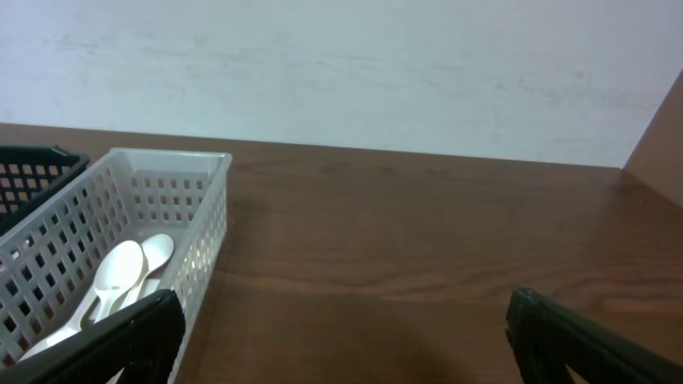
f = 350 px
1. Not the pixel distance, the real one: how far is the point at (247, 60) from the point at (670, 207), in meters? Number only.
0.692
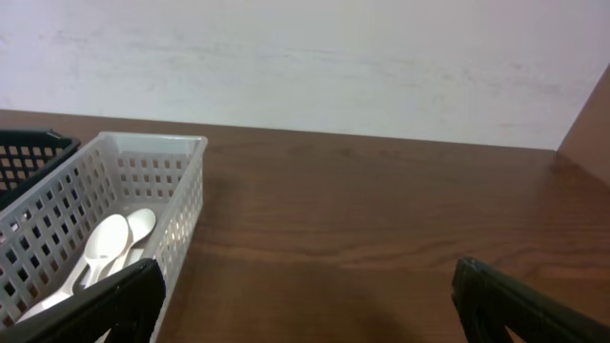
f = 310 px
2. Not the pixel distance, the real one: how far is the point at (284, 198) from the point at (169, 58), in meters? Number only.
0.333
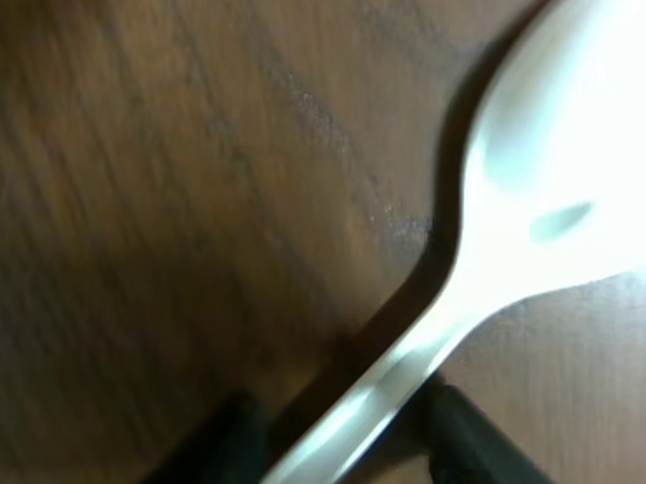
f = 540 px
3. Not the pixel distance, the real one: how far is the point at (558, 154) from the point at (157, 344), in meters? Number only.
0.071
